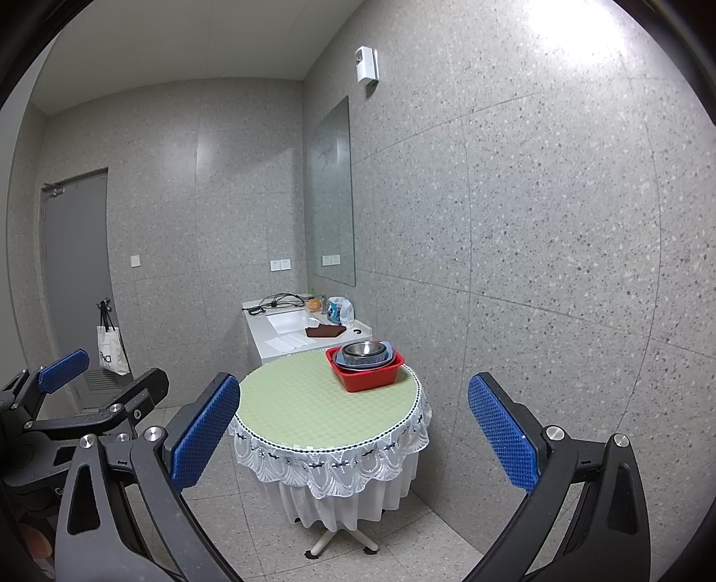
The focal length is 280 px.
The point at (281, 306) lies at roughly 220.9 cm from the camera.
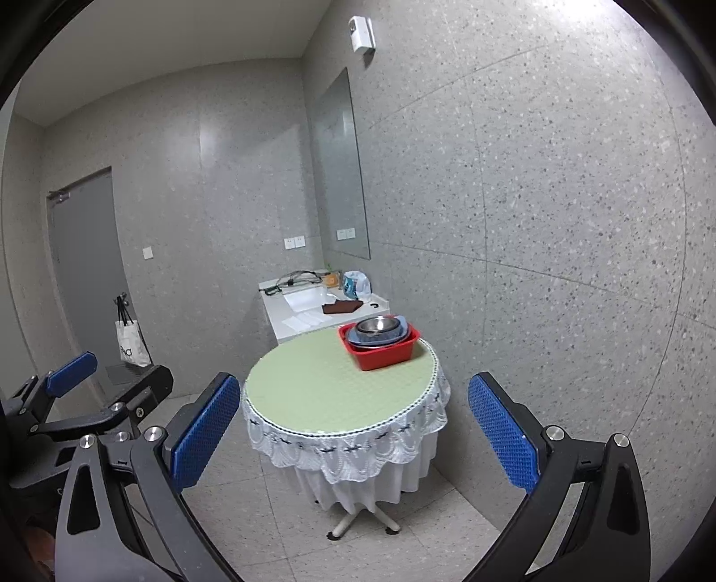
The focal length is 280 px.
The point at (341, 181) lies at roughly 166.6 cm from the camera.
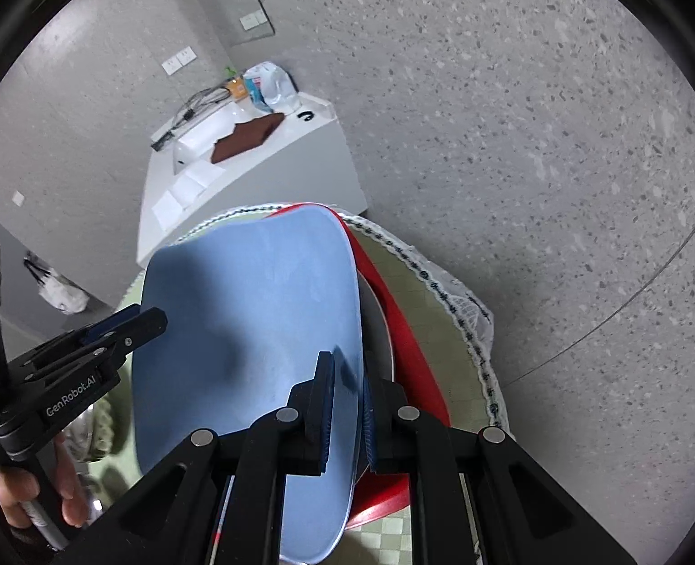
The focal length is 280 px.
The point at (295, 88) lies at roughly 65.8 cm from the camera.
